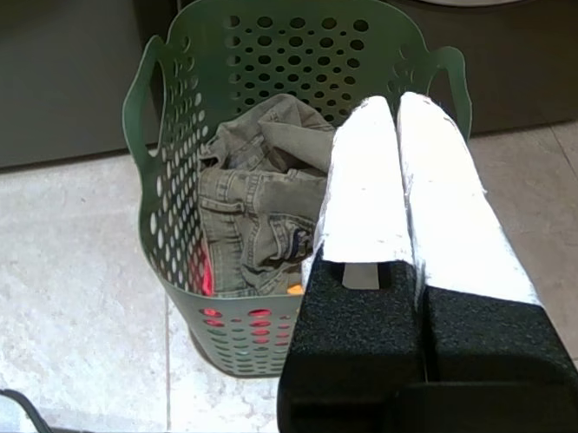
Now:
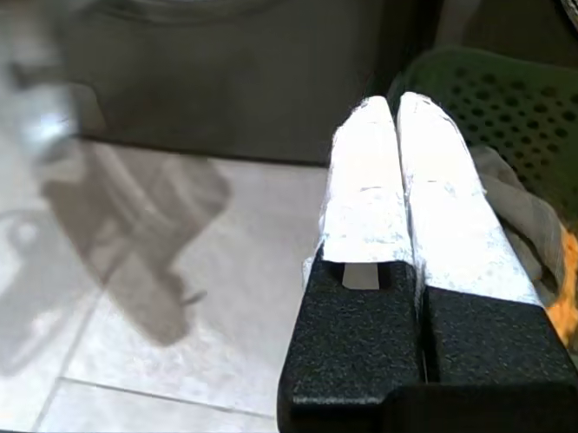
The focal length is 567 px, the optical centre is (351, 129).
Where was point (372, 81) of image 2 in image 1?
[144, 48]
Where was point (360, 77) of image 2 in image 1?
[129, 47]
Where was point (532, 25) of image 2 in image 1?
out of view
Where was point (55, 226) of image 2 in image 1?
out of view
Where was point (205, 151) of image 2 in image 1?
out of view
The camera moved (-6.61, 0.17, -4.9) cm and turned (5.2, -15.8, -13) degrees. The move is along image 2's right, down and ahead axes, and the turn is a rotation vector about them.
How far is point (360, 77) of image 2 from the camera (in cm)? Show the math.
Match in image 1: (129, 47)
Lens distortion: small
Without the rotation = (129, 47) rotated by (-5.2, 15.8, 13) degrees = (312, 75)
Shift in x = 312 - 360 = -48 px
Pixels from centre = 312 - 351 = -39 px
Depth = (focal length * move right - pixels from centre * move ahead) / shift = (567 * (-6.61) - (-39) * (-4.9)) / (-48) = (-3747.87 - 191.1) / (-48) = -3938.97 / (-48) = 82.1 cm
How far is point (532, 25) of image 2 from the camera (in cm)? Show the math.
Match in image 1: out of view, so can't triangulate
Depth by eye ≈ 67.0 cm
